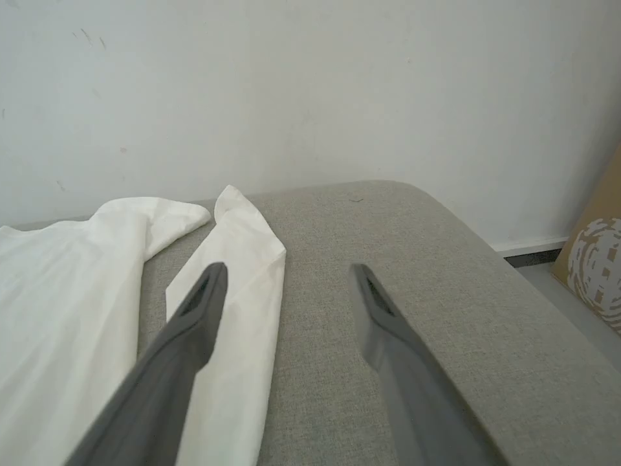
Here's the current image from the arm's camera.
(1) Estimate the distance between the camera and the spot at pixel 500,235.
1. 75.1 cm
2. 38.0 cm
3. 148.2 cm
Solution: 1
(2) Pick the farther one: the spot at pixel 259,140 or the spot at pixel 334,341.
1. the spot at pixel 334,341
2. the spot at pixel 259,140
Solution: 2
(3) depth from camera for the spot at pixel 317,143
1. 54.6 cm
2. 106.9 cm
Solution: 1
(4) How far back from the lens is the spot at pixel 85,169?
1. 104.8 cm
2. 49.7 cm
Solution: 2
(5) How far is the spot at pixel 90,26 from where the picture was taken?
1. 58.2 cm
2. 38.8 cm
3. 25.9 cm
Solution: 2
(6) How far does the camera sit from the spot at pixel 61,47?
1. 23.1 cm
2. 39.5 cm
3. 67.7 cm
4. 115.9 cm
Solution: 2
